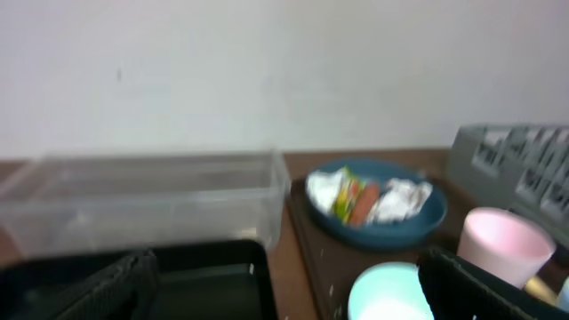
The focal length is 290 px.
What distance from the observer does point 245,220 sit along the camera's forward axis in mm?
347

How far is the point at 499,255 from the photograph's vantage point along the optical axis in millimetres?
271

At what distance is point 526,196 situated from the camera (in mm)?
416

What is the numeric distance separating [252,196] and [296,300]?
12.4 cm

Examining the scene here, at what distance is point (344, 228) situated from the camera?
367mm

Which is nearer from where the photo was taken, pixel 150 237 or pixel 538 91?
pixel 150 237

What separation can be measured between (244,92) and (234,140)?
0.10 m

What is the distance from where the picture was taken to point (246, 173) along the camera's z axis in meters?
0.45

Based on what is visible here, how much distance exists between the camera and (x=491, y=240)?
1.071 feet

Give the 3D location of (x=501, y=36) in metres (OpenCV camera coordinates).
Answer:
(0.466, -0.268, 0.619)

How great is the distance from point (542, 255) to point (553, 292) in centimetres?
9.8

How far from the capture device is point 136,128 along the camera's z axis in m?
0.58

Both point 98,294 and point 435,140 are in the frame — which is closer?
point 98,294

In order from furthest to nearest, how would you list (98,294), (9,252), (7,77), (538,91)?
(538,91) > (7,77) > (9,252) > (98,294)

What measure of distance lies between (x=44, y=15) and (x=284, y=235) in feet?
1.75

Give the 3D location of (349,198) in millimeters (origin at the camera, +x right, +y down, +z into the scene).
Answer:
(95, 58, 438)

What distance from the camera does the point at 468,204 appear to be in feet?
1.60
